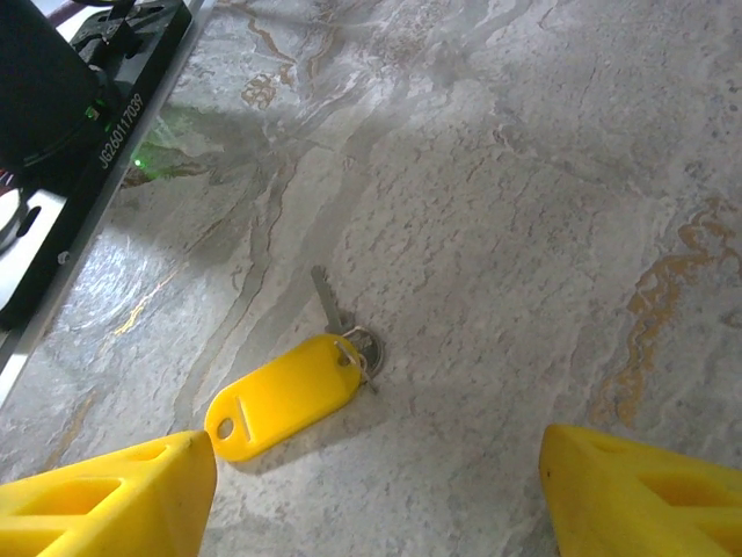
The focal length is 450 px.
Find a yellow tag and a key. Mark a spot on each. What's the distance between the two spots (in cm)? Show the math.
Yellow tag: at (282, 393), depth ≈ 12.6 cm
Key: at (331, 303), depth ≈ 14.0 cm
Offset in the image plane ≈ 2.7 cm
Depth offset = 14.0 − 12.6 = 1.4 cm
Distance = √(offset in the image plane² + depth offset²) = √(2.7² + 1.4²) = 3.0 cm
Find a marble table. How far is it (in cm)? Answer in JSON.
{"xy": [522, 209], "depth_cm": 14.0}
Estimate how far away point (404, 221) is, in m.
0.149
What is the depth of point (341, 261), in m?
0.147
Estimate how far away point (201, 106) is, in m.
0.210
